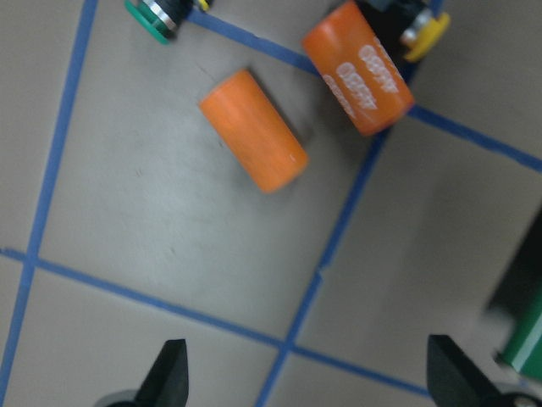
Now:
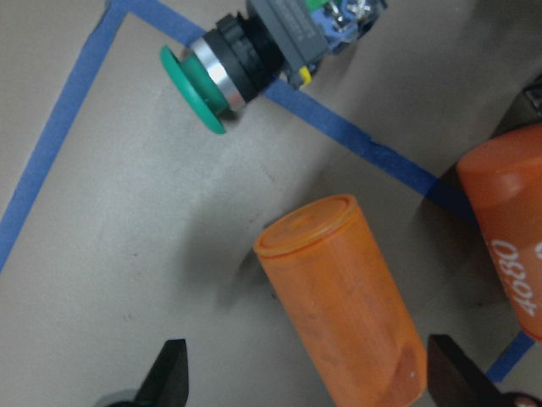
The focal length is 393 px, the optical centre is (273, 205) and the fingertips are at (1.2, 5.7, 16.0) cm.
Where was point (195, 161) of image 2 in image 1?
[157, 66]
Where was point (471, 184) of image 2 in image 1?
[306, 47]
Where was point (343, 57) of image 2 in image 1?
out of view
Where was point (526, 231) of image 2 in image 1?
[332, 63]
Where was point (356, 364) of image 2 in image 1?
[261, 155]
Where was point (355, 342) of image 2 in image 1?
[257, 143]
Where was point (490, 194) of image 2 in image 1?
[318, 45]
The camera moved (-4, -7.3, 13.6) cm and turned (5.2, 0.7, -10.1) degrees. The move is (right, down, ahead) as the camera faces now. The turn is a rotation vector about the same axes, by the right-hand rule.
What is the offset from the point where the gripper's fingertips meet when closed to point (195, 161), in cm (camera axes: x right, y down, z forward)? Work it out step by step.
In image 1: (157, 66)
Lens distortion: small
Without the rotation = (157, 66) rotated by (-5.2, -0.7, 10.1) degrees = (178, 87)
Shift in y = 87 - 161 = -74 px
Pixels from centre = 87 - 205 = -118 px
Depth = (focal length × move down - pixels from centre × move ahead) / shift = (393 × (-7.3) - (-118) × 13.6) / (-74) = (-2868.9 - (-1604.8)) / (-74) = -1264.1 / (-74) = 17.1 cm
Right of the camera = (x - centre x) × depth / focal length = (195 - 273) × 17.1 / 393 = -3.4 cm
Down from the camera = (y - centre y) × depth / focal length = (161 - 205) × 17.1 / 393 = -1.9 cm
Offset = (right, down, depth) - fingertips = (-3.4, -1.9, 17.1) - (1.2, 5.7, 16.0) = (-4.6, -7.6, 1.1) cm
Would the fingertips close on that exact spot? no
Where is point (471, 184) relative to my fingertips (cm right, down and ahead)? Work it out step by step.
In image 1: (306, 47)
Lens distortion: small
Without the rotation = (306, 47) rotated by (-5.2, -0.7, 10.1) degrees = (324, 95)
Shift in x = 324 - 471 = -147 px
Pixels from centre = 324 - 273 = 51 px
Depth = (focal length × move right - pixels from centre × move ahead) / shift = (393 × (-4) - 51 × 13.6) / (-147) = (-1572 - 693.6) / (-147) = -2265.6 / (-147) = 15.4 cm
Right of the camera = (x - centre x) × depth / focal length = (471 - 273) × 15.4 / 393 = 7.8 cm
Down from the camera = (y - centre y) × depth / focal length = (184 - 205) × 15.4 / 393 = -0.8 cm
Offset = (right, down, depth) - fingertips = (7.8, -0.8, 15.4) - (1.2, 5.7, 16.0) = (6.6, -6.5, -0.6) cm
Would the fingertips close on that exact spot? no
